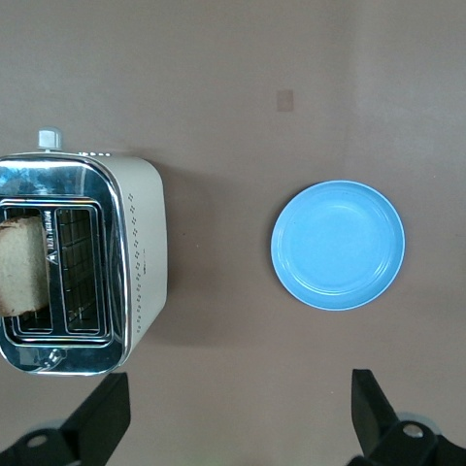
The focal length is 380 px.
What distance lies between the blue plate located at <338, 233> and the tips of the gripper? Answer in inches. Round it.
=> It's 17 inches.
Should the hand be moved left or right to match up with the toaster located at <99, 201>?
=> That's left.
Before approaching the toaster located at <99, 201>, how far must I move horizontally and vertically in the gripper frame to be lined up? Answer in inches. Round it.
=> Move the gripper 6 inches left and 3 inches up.
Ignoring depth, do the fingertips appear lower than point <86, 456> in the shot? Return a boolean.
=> False.
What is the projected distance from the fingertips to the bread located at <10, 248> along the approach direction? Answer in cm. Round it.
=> Around 21 centimetres forward.
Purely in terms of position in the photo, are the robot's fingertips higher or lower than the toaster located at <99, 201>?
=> In the photo, the robot's fingertips appear lower than the toaster located at <99, 201>.
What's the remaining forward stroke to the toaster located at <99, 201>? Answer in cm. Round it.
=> The toaster located at <99, 201>: 23 centimetres.
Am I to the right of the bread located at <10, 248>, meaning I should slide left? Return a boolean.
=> true
